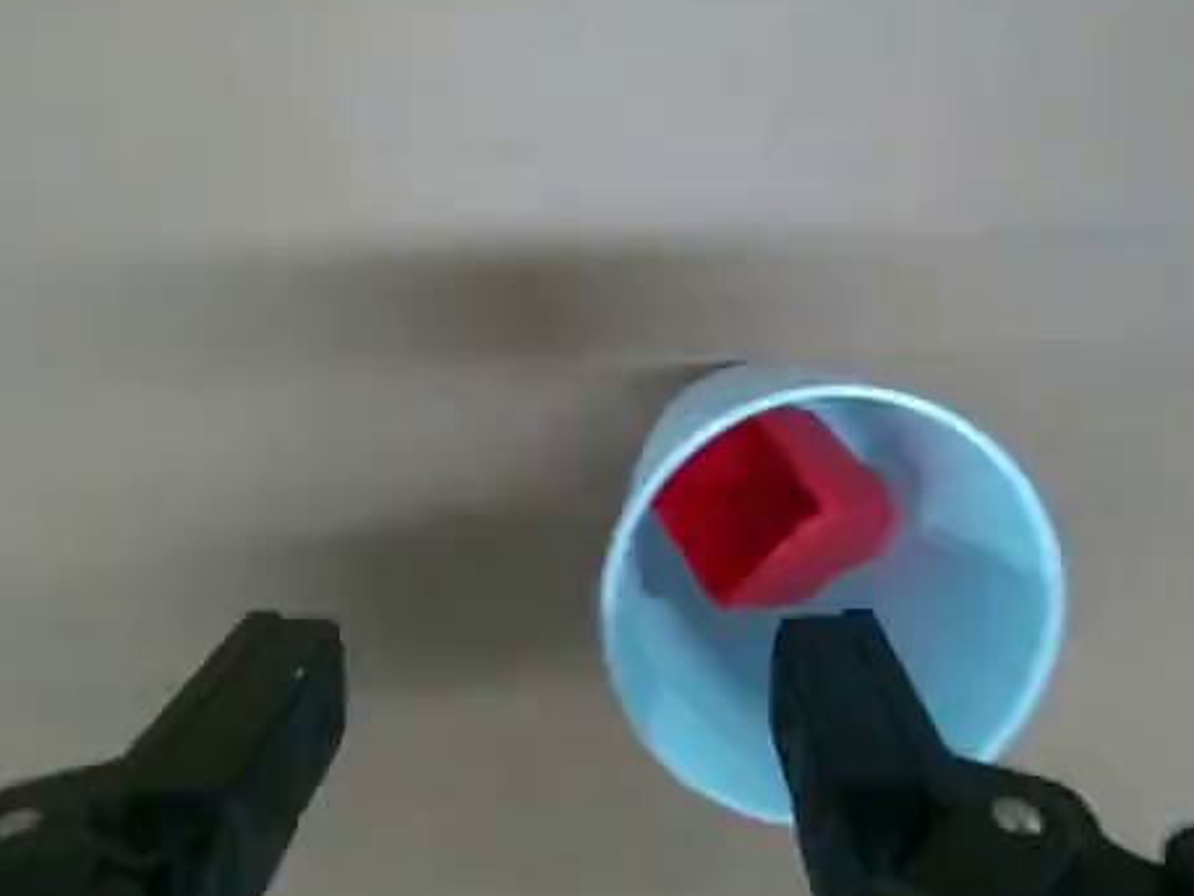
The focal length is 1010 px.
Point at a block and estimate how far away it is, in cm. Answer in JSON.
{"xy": [766, 502], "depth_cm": 19.5}
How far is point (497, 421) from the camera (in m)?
0.244
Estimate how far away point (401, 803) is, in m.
0.254
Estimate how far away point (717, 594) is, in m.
0.194
